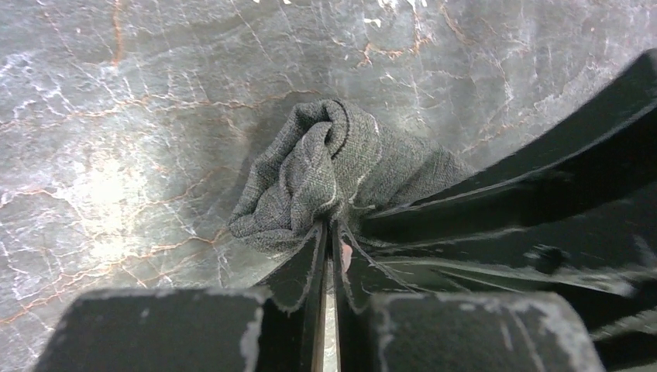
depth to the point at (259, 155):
152 mm
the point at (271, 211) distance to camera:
140 mm
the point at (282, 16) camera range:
149 mm
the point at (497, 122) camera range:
209 mm
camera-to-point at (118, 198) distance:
132 mm
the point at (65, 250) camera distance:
127 mm
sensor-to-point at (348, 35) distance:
162 mm
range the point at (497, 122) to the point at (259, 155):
151 mm
